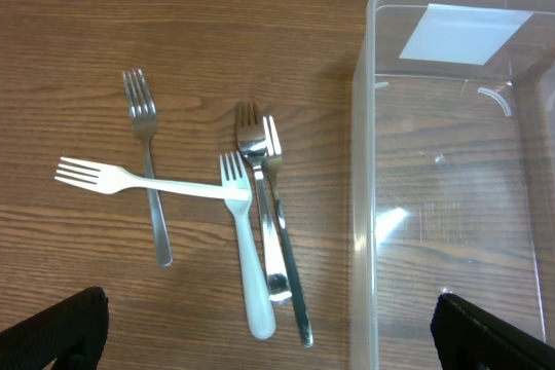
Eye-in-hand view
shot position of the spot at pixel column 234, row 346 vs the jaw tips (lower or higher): lower
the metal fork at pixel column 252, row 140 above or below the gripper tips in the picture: above
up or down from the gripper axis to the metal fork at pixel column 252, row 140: down
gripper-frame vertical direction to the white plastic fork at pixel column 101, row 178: down
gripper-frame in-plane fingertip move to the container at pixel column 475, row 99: 20.2 centimetres right; 0.5 centimetres up
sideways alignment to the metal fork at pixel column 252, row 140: 1.8 centimetres left
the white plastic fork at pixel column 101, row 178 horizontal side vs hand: left
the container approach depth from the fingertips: 26.3 centimetres
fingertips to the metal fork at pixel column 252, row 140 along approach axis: 22.4 centimetres
